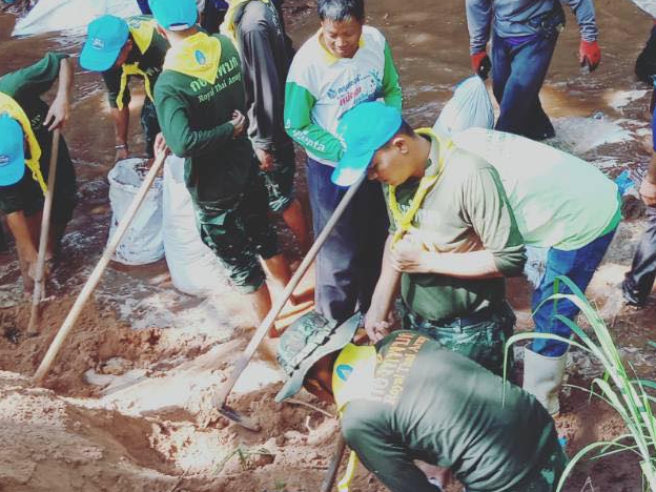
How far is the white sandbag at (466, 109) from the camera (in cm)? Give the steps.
Edges: (435, 119), (496, 119)
Real span: about 28.1 cm
Span in the image = 496 - 435 = 61 px
Focal length: about 1160 px
Distance = focal length * real span / span in the image = 1160 * 28.1 / 61 = 534.4 cm
